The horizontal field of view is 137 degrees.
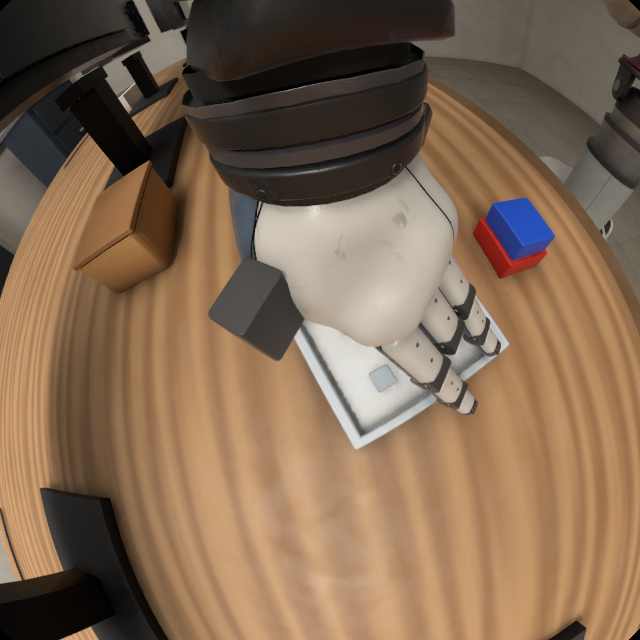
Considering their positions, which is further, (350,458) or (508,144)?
(508,144)

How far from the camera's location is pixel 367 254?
7.0cm

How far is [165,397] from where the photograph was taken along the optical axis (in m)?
0.217

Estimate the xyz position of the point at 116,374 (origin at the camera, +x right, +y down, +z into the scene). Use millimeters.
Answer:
(-228, 61, 235)

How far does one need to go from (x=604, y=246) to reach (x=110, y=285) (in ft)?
2.054

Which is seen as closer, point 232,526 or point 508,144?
point 232,526

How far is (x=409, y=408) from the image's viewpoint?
6.58 inches

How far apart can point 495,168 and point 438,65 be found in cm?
367.9

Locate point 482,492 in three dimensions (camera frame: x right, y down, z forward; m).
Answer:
(0.125, 0.133, 0.149)

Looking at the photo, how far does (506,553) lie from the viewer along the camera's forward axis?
4.78 inches

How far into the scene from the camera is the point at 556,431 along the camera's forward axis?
151 millimetres

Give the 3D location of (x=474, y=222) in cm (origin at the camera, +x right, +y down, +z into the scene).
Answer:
(15.9, -10.1, 23.2)

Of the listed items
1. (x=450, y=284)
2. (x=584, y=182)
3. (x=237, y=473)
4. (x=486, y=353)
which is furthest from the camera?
(x=584, y=182)

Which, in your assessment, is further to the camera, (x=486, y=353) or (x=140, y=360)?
(x=140, y=360)

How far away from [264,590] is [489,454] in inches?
8.64

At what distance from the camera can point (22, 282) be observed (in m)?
0.393

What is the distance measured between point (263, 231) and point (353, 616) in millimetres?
280

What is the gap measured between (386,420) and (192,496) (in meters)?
0.180

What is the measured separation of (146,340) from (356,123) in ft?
0.938

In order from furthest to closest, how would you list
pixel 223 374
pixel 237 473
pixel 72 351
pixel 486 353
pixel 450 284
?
pixel 72 351, pixel 223 374, pixel 237 473, pixel 486 353, pixel 450 284

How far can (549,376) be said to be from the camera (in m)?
0.169

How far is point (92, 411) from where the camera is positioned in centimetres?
22.4

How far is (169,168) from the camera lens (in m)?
0.333
